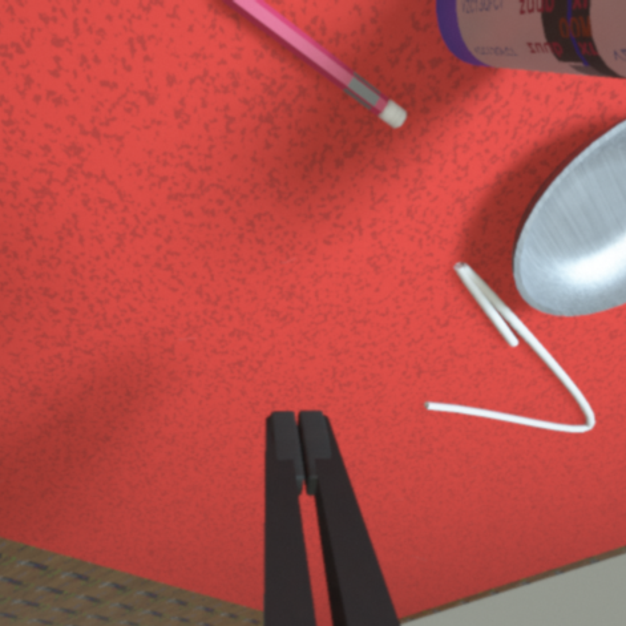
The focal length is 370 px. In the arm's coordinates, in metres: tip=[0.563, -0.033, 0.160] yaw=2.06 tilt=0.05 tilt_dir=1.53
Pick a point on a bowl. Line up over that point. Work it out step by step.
Bowl: pixel (609, 217)
Going straight down, the gripper lands at: (264, 259)
Gap right in the image ~ 0.175 m
Gap up in the image ~ 0.021 m
Image right, in the arm's axes = (cos(yaw), sin(yaw)) = (cos(2.06), sin(2.06)) = (-0.470, 0.883)
Image up, in the arm's axes = (-sin(yaw), cos(yaw)) = (-0.883, -0.470)
Move = gap right * image right + gap up * image up = 0.175 * (-0.470, 0.883) + 0.021 * (-0.883, -0.470) = (-0.101, 0.145) m
Goal = tip + move = (0.563, -0.033) + (-0.101, 0.145) = (0.462, 0.112) m
Distance to move = sqrt((-0.101)**2 + 0.145**2) = 0.177 m
Lined up to begin with (within 0.02 m)? 0.177 >= 0.02, so no
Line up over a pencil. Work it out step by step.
Pencil: pixel (318, 59)
Going straight down, the gripper lands at: (264, 259)
Gap right in the image ~ 0.017 m
Gap up in the image ~ 0.085 m
Image right, in the arm's axes = (cos(yaw), sin(yaw)) = (cos(2.06), sin(2.06)) = (-0.470, 0.883)
Image up, in the arm's axes = (-sin(yaw), cos(yaw)) = (-0.883, -0.470)
Move = gap right * image right + gap up * image up = 0.017 * (-0.470, 0.883) + 0.085 * (-0.883, -0.470) = (-0.083, -0.025) m
Goal = tip + move = (0.563, -0.033) + (-0.083, -0.025) = (0.480, -0.058) m
Distance to move = sqrt((-0.083)**2 + (-0.025)**2) = 0.087 m
Lined up to begin with (within 0.02 m)? 0.087 >= 0.02, so no
